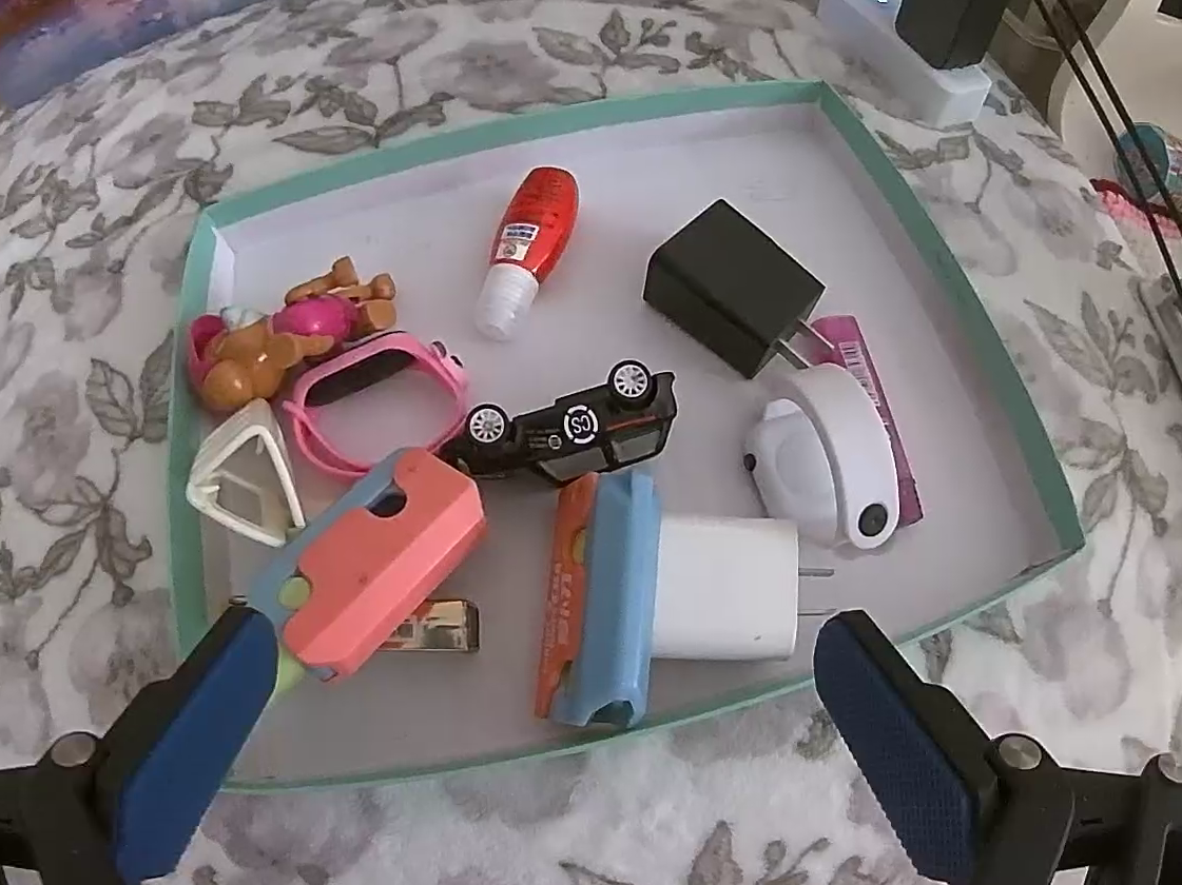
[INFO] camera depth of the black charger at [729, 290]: 20.5 cm
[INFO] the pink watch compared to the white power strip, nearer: the pink watch
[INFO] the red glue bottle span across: 2.6 cm
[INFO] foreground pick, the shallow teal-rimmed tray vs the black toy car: the black toy car
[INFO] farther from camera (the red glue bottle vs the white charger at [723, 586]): the red glue bottle
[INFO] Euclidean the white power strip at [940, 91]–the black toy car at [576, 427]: 27.9 cm
